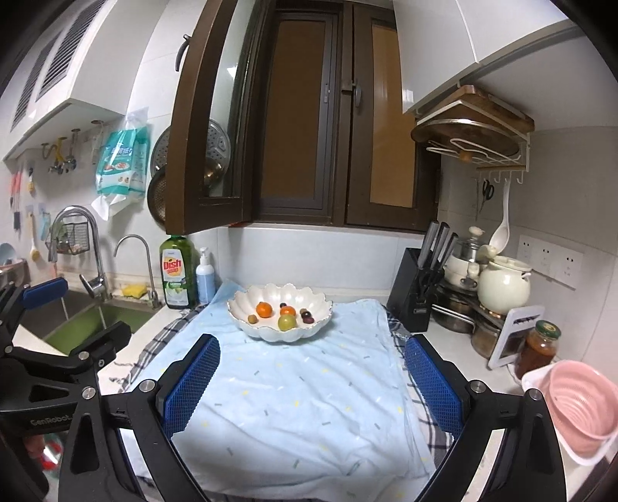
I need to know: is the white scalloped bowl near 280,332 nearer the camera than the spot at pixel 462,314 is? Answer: Yes
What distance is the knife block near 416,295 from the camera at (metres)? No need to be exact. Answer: 0.62 metres
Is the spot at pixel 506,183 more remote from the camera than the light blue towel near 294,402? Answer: Yes
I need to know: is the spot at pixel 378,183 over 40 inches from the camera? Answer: No
